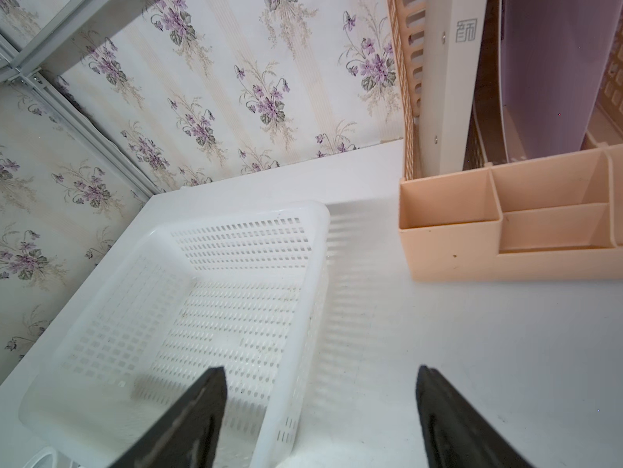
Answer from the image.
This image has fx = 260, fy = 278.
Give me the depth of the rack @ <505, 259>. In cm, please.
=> Approximately 24.6 centimeters.
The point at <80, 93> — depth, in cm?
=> Roughly 67.7 centimeters from the viewpoint.
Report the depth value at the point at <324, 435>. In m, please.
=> Looks like 0.256 meters.
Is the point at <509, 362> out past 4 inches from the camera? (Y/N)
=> Y
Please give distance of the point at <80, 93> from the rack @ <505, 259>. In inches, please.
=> That's roughly 37.8 inches.
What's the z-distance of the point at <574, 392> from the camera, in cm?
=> Estimated at 20.4 centimeters.
